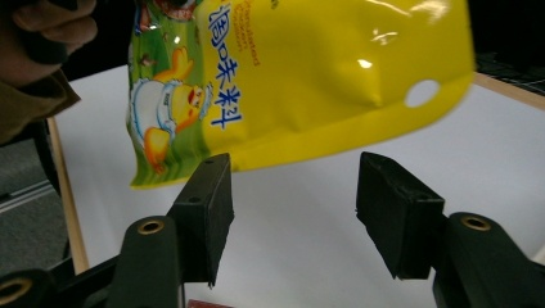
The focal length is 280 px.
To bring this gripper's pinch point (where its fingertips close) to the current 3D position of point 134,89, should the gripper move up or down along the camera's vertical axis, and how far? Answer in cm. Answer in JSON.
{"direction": "up", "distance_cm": 5.0}

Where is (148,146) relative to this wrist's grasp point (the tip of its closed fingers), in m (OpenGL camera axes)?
(-0.088, 0.011, -0.066)

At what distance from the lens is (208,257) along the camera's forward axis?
7.2cm

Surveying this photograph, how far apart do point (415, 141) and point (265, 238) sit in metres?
0.204

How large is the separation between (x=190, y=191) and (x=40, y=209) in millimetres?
1392

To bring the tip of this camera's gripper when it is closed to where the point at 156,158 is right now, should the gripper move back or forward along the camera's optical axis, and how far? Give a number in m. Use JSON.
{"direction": "forward", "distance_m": 0.063}

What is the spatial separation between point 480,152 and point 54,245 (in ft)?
4.175

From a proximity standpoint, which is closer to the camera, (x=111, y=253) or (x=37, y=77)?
(x=37, y=77)

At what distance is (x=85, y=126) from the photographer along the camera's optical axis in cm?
35.9

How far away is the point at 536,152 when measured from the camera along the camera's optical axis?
29.7cm

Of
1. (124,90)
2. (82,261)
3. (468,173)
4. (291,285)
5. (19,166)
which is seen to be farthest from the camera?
(19,166)

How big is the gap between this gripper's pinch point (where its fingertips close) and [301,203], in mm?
157

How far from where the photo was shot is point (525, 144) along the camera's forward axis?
0.305 meters

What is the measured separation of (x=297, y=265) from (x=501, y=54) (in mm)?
2245

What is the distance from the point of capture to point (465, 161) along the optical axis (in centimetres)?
29.1

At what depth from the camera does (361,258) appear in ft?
0.730

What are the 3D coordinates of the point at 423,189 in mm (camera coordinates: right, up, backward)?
(40, -9, -73)

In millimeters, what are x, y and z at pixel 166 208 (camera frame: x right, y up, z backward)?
(-100, -52, -265)

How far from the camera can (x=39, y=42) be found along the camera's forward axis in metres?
0.191

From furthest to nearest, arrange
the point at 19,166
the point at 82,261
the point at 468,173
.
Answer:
the point at 19,166 → the point at 468,173 → the point at 82,261

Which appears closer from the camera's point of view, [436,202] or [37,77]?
[436,202]

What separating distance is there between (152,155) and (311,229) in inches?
5.68

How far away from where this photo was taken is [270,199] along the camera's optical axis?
0.878 feet

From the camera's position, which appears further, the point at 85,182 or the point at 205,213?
the point at 85,182

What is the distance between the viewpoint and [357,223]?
9.65 inches

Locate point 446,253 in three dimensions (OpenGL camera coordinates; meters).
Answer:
(0.042, -0.024, -0.067)

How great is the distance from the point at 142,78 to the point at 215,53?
0.231ft
